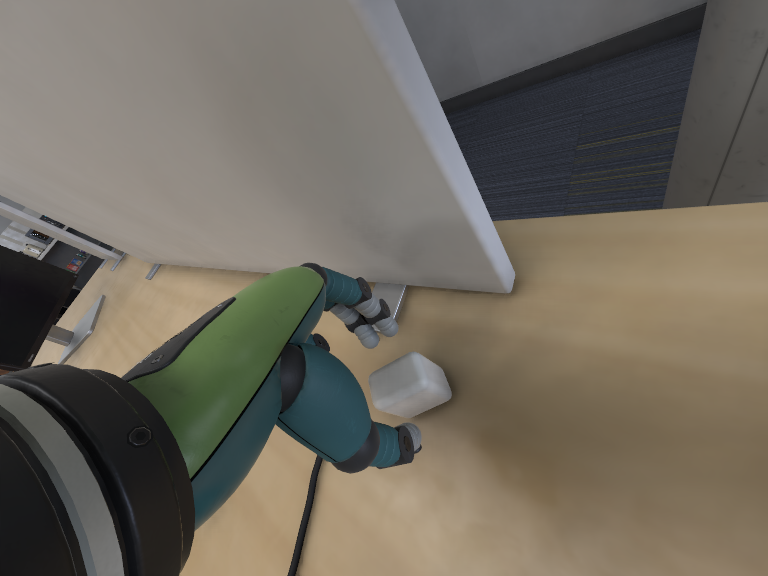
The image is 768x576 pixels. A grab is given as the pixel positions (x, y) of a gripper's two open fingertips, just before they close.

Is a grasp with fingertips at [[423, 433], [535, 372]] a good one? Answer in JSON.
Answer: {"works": false, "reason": "slips"}

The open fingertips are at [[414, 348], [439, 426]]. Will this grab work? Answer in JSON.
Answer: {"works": true}

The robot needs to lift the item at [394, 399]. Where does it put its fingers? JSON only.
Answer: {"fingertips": [[401, 348], [437, 438]]}

